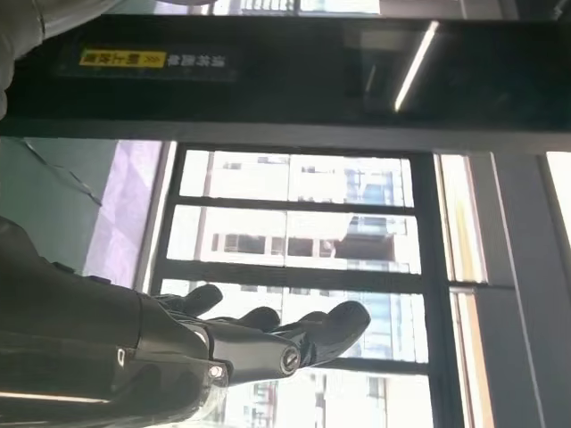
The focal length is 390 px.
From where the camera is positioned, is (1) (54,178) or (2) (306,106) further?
(1) (54,178)

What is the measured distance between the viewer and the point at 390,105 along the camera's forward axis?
0.353m

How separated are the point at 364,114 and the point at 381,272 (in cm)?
233.7

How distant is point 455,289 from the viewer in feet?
8.284

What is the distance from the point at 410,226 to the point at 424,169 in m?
0.431

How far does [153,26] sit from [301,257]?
2.279 metres

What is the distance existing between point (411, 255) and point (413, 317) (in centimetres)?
41.0

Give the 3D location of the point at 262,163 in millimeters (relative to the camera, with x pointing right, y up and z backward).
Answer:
(-167, 362, -2769)

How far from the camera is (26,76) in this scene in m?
0.365

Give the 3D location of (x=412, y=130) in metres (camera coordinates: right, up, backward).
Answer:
(0.112, 0.074, -0.348)

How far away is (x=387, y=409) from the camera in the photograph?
90.22 inches

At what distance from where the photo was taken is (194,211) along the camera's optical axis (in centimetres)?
264.5

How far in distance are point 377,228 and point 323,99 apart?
94.47 inches

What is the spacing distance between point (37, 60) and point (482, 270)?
273.8 centimetres

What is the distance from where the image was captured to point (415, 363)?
237.6 centimetres

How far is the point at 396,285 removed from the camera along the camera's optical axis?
2524 mm

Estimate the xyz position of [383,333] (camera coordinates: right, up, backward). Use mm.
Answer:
(610, -748, -2432)

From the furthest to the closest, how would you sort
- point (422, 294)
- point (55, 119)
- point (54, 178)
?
point (422, 294) > point (54, 178) > point (55, 119)

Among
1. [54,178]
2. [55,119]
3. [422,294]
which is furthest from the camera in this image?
[422,294]

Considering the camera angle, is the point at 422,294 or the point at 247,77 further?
the point at 422,294

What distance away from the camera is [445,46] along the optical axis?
380mm

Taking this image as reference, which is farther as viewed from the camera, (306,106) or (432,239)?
(432,239)

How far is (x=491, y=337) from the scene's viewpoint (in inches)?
93.34
